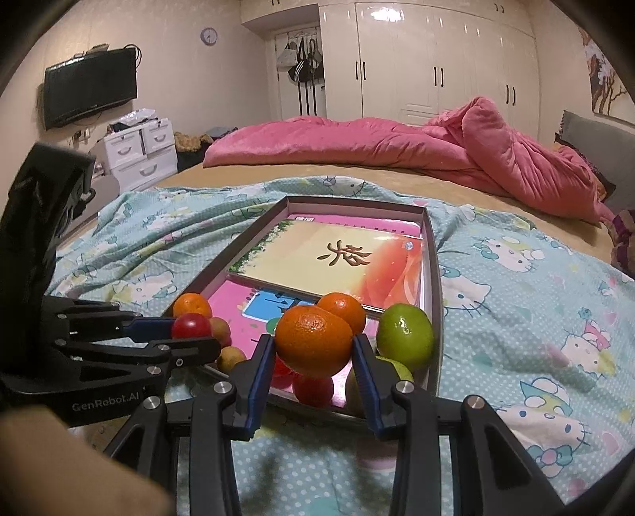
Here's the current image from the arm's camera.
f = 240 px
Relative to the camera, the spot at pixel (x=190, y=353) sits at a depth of 13 cm.
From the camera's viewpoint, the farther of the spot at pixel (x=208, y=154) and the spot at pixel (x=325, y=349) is the spot at pixel (x=208, y=154).
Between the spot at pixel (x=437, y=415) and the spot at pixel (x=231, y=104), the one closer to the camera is the spot at pixel (x=437, y=415).
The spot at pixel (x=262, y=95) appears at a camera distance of 255 cm.
